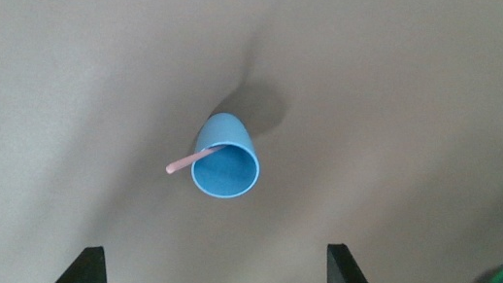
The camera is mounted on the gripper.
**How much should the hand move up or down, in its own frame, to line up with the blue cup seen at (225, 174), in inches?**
Down: 2.3 in

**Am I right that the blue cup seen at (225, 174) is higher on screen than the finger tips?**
Yes

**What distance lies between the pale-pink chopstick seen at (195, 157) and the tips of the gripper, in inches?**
8.8 in

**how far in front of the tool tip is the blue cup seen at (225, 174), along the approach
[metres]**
0.320 m

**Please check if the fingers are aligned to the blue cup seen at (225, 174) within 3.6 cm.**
No

